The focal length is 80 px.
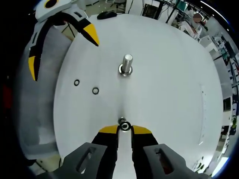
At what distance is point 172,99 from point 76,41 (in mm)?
401

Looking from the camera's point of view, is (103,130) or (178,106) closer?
(103,130)

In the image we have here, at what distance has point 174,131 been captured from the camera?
18.0cm

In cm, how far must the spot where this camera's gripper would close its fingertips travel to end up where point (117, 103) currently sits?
7.4

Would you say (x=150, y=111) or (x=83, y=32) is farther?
(x=150, y=111)

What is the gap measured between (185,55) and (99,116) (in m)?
0.434

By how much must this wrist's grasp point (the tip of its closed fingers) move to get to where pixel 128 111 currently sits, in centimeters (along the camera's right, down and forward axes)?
(0.9, -1.1, 6.1)

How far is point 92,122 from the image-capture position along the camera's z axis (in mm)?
175

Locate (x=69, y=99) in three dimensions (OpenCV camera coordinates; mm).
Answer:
(-145, 22, 183)

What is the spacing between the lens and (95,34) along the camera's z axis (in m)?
0.113

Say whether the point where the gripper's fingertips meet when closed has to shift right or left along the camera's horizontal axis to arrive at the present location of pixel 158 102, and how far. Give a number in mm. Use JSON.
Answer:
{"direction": "right", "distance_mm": 95}

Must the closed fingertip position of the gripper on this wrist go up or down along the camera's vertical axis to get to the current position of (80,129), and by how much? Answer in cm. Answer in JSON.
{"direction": "down", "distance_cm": 3.8}

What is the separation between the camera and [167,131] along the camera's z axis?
0.179 m

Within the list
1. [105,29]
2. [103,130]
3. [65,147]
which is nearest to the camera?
[103,130]

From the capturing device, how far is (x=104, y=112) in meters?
0.183

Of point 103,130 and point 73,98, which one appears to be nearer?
point 103,130

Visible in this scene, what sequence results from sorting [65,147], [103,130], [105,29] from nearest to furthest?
1. [103,130]
2. [65,147]
3. [105,29]

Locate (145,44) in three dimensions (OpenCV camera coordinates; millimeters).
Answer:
(83, -172, 244)

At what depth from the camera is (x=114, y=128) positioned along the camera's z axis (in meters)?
0.090

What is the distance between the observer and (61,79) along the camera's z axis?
0.195 metres

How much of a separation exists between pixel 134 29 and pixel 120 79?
25.0 centimetres

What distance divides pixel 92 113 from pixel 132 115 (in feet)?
0.319

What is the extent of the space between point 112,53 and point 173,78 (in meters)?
0.210

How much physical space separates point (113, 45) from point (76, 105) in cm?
21.4

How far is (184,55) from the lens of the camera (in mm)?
257

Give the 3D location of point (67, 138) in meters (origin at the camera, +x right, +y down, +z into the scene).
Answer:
(-0.156, 0.135, 0.157)

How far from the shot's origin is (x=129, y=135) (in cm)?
17.3
